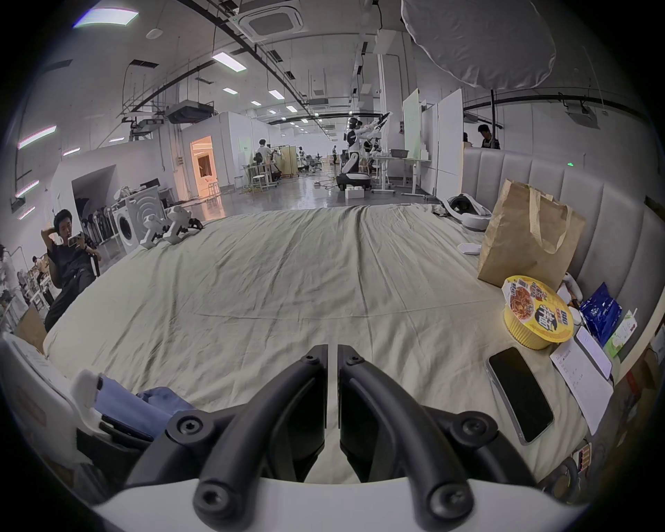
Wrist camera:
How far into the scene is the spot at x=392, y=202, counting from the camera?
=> It's 3.071 meters away.
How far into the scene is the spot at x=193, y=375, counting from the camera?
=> It's 0.230 meters away.
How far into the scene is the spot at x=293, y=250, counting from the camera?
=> It's 0.578 meters away.
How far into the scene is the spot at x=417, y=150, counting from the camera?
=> It's 3.090 meters away.
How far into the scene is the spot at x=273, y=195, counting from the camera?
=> It's 4.420 meters away.
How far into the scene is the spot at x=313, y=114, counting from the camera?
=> It's 5.603 meters away.
